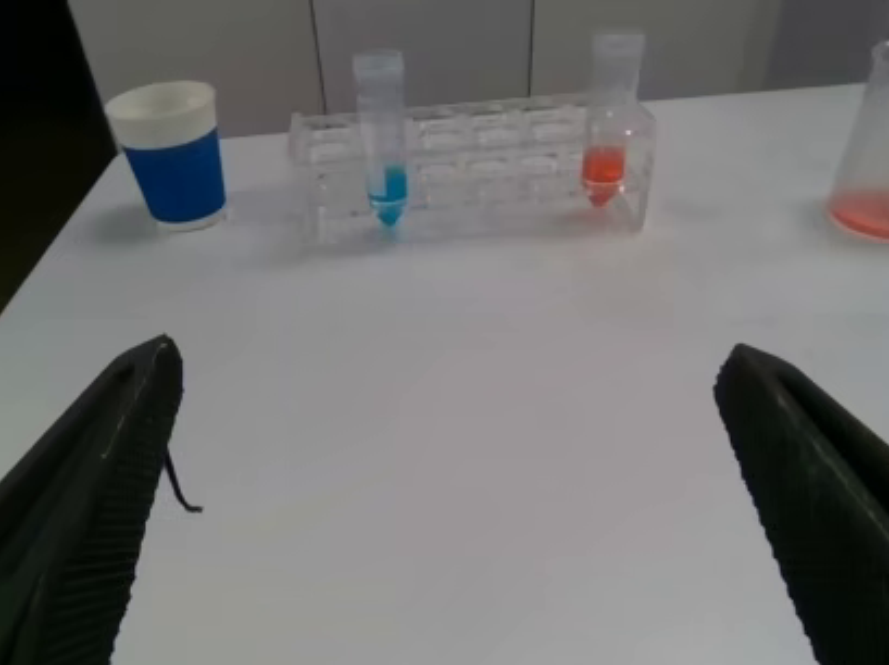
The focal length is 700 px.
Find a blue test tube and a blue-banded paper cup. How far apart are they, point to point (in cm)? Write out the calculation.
Blue test tube: pixel (379, 66), depth ≈ 43.4 cm
Blue-banded paper cup: pixel (161, 116), depth ≈ 47.4 cm
Offset in the image plane ≈ 14.8 cm
Depth offset = 47.4 − 43.4 = 4.0 cm
Distance = √(offset in the image plane² + depth offset²) = √(14.8² + 4.0²) = 15.3 cm
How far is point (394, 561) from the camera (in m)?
0.296
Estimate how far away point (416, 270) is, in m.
0.468
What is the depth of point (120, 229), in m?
0.550
